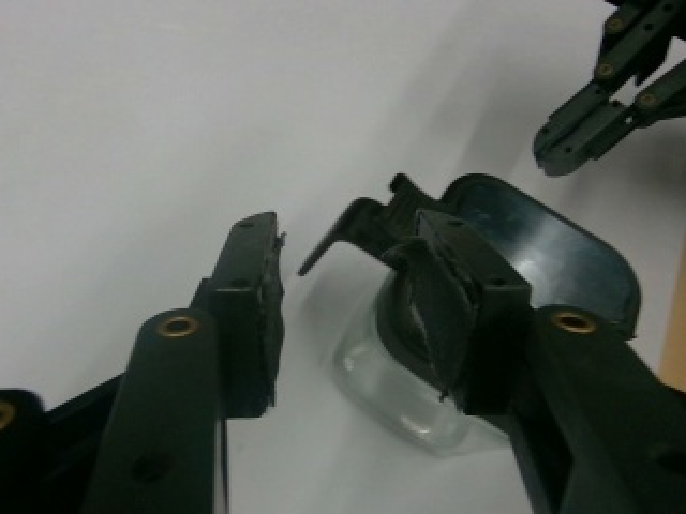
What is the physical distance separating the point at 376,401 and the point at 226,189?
0.128 meters

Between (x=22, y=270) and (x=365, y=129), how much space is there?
194 mm

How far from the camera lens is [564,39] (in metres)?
0.372

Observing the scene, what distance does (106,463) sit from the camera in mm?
49

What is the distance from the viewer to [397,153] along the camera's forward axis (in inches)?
10.96

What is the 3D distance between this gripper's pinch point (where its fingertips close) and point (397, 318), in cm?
3.8

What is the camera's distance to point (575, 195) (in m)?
0.299

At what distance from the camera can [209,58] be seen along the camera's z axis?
27.3cm

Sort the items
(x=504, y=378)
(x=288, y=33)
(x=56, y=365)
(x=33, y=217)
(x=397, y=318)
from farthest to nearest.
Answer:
(x=288, y=33) > (x=33, y=217) > (x=56, y=365) > (x=397, y=318) > (x=504, y=378)

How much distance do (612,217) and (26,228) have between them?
325 mm

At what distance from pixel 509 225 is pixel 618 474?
0.123 meters

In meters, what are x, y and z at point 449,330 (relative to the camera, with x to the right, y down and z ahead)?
(0.019, 0.014, 0.087)

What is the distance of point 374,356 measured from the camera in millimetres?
219

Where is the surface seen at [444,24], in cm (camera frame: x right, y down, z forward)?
(7.4, -17.1, 34.5)

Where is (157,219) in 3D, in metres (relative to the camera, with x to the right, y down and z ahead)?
(-0.090, -0.018, 0.220)

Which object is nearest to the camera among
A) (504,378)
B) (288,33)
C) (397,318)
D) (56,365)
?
(504,378)

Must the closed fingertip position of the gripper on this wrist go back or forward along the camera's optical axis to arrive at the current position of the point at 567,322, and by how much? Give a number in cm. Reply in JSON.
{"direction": "back", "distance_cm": 3.1}

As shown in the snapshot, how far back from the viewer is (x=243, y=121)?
0.851 feet

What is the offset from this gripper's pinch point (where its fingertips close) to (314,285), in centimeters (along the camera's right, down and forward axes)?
(-1.2, 1.9, 11.9)

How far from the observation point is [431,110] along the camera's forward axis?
30.1 cm

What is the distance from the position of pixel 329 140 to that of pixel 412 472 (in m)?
0.178

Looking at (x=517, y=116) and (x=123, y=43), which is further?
(x=517, y=116)

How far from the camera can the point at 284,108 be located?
0.271 metres

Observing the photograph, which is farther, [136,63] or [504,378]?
[136,63]

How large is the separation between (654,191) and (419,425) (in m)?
0.235

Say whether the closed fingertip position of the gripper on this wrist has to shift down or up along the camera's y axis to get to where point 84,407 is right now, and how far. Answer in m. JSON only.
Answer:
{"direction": "down", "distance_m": 0.026}

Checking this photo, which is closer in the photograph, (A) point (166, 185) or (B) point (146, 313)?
(B) point (146, 313)
